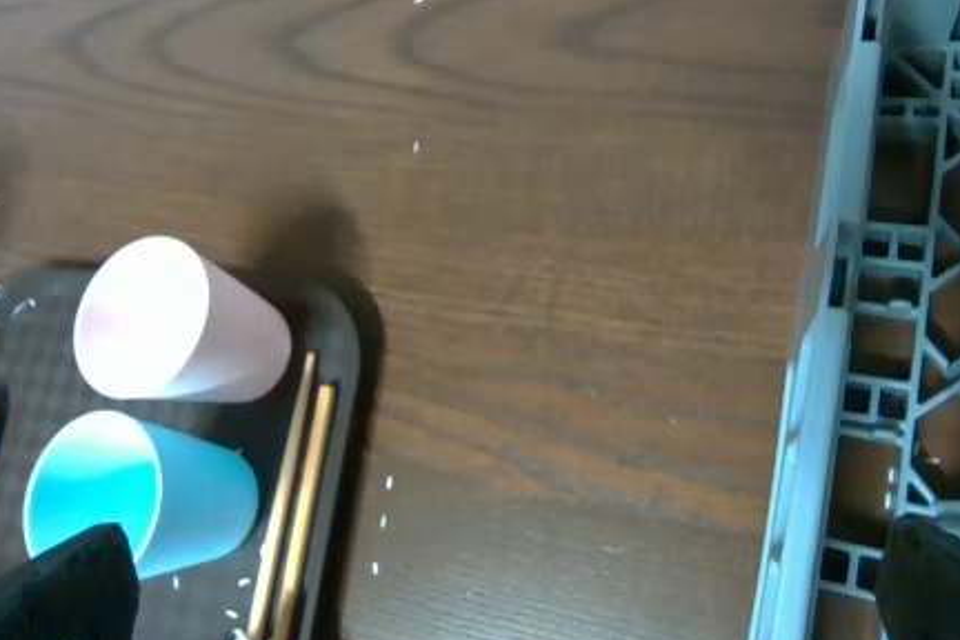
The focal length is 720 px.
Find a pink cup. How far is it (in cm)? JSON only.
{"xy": [181, 336], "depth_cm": 33.3}
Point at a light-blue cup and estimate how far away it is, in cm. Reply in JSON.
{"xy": [127, 474], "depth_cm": 35.3}
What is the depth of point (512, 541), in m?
0.338
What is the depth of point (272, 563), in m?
0.366
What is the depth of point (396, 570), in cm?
35.2
